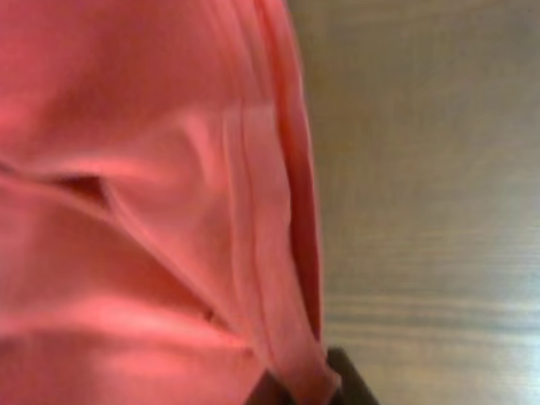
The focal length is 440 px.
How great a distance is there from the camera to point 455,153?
0.203m

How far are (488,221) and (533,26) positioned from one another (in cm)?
9.0

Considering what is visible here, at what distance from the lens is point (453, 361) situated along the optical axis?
232mm

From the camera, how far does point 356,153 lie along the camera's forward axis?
0.222m

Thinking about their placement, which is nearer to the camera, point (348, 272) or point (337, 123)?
point (337, 123)

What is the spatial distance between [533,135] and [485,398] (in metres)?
0.148

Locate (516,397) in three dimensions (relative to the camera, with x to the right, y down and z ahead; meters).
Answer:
(0.136, 0.108, 0.224)

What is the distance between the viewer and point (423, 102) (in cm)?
20.3

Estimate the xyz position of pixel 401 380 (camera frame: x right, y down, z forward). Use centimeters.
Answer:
(7.8, 10.5, 24.7)

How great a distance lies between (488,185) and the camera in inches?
7.92

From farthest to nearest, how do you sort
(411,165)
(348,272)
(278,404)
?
1. (348,272)
2. (411,165)
3. (278,404)

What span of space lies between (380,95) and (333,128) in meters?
0.029

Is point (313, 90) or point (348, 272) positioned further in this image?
point (348, 272)

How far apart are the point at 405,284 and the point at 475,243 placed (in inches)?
1.69

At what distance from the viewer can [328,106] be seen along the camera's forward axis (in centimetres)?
22.0

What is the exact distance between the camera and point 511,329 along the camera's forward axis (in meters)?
0.215

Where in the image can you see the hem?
(288, 292)

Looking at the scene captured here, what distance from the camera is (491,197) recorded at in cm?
20.2
